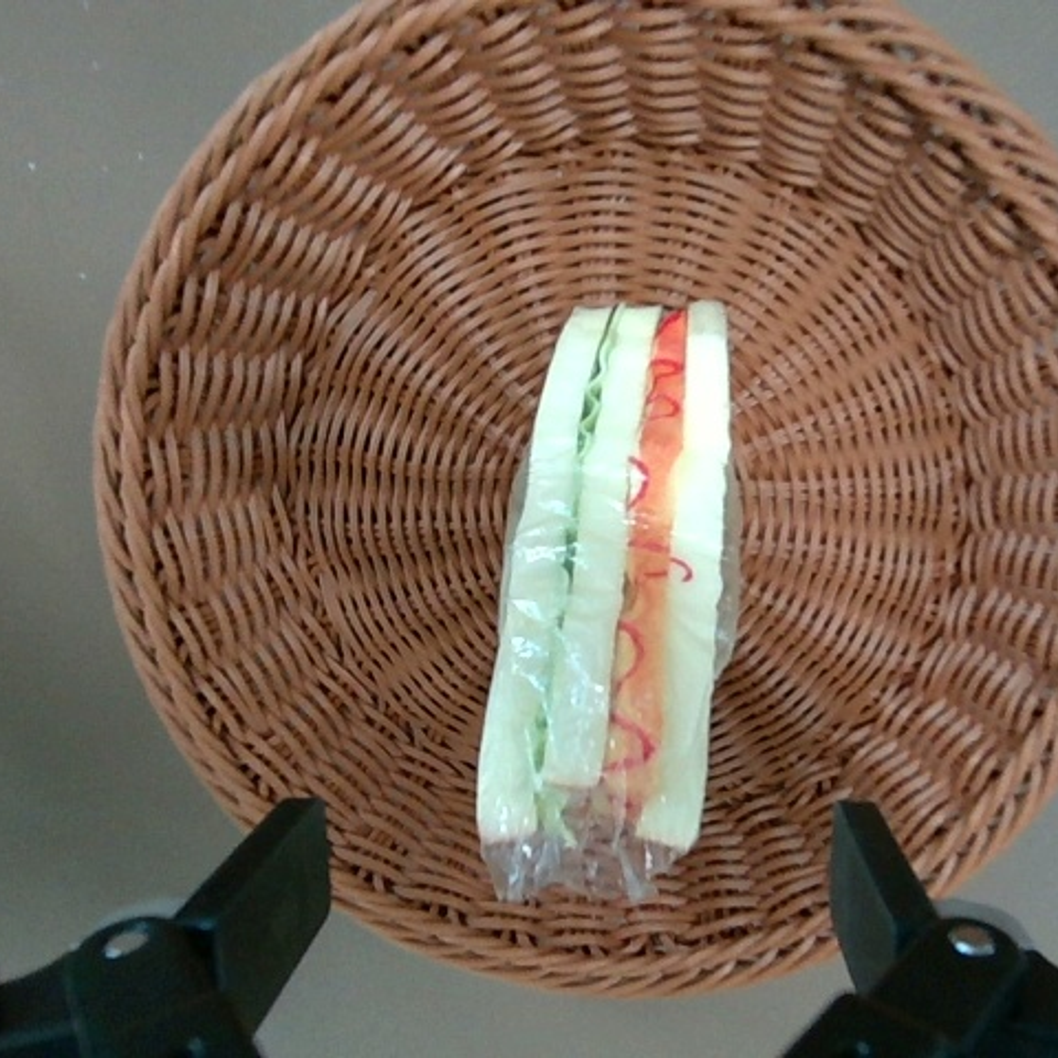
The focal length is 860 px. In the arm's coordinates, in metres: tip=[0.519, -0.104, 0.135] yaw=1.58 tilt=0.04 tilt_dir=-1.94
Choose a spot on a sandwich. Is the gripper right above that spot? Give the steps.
Sandwich: pixel (613, 607)
Where the gripper would land: (591, 792)
Error right in the image ≈ 0.003 m
Error up in the image ≈ 0.033 m
Image right, in the arm's axes = (cos(yaw), sin(yaw)) = (cos(1.58), sin(1.58)) = (-0.009, 1.000)
Image up, in the arm's axes = (-sin(yaw), cos(yaw)) = (-1.000, -0.009)
Move = error right × image right + error up × image up = 0.003 × (-0.009, 1.000) + 0.033 × (-1.000, -0.009) = (-0.033, 0.003) m
Goal = tip + move = (0.519, -0.104) + (-0.033, 0.003) = (0.486, -0.101) m
Length of the move = √((-0.033)² + 0.003²) = 0.033 m
Lined up (within 0.02 m)? 0.033 ≥ 0.02, so no
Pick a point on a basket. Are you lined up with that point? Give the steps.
Basket: pixel (977, 333)
Where the gripper would land: (591, 792)
Error right in the image ≈ 0.105 m
Error up in the image ≈ 0.098 m
Image right, in the arm's axes = (cos(yaw), sin(yaw)) = (cos(1.58), sin(1.58)) = (-0.009, 1.000)
Image up, in the arm's axes = (-sin(yaw), cos(yaw)) = (-1.000, -0.009)
Move = error right × image right + error up × image up = 0.105 × (-0.009, 1.000) + 0.098 × (-1.000, -0.009) = (-0.099, 0.104) m
Goal = tip + move = (0.519, -0.104) + (-0.099, 0.104) = (0.420, 0.000) m
Length of the move = √((-0.099)² + 0.104²) = 0.144 m
Lined up (within 0.02 m)? 0.144 ≥ 0.02, so no
